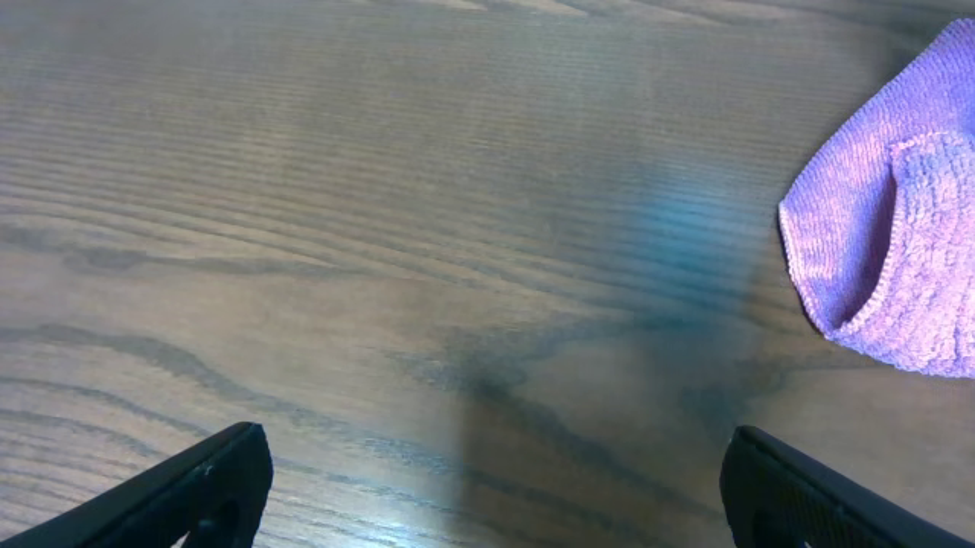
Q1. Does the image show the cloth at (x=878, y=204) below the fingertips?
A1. No.

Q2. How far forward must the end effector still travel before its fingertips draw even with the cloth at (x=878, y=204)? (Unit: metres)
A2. 0.136 metres.

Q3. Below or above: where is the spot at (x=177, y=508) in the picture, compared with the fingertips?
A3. Below.

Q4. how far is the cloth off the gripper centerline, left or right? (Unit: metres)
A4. 0.170 metres to the right.

